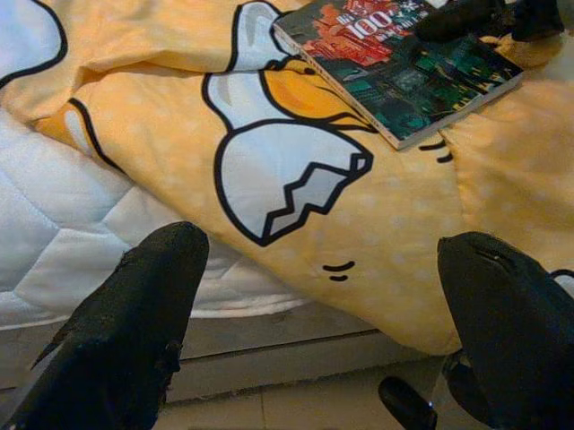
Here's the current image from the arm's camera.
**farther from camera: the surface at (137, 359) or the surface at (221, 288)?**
the surface at (221, 288)

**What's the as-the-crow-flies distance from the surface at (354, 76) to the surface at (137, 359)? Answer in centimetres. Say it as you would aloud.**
thirty-one centimetres

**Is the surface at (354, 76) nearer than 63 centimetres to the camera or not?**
yes

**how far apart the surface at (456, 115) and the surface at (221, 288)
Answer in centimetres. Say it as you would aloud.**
twenty-six centimetres

